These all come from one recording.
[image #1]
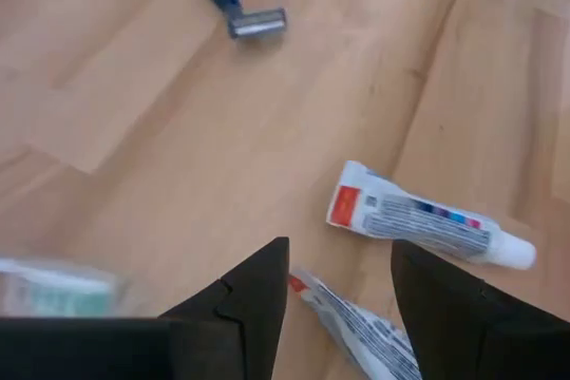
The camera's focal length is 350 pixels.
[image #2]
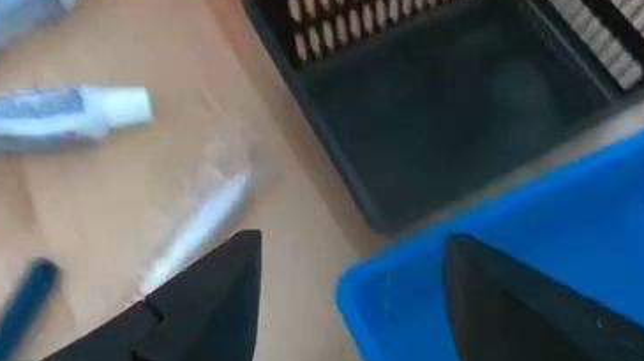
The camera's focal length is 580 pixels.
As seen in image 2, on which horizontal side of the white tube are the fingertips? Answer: Right
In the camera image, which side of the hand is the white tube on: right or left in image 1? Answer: Right
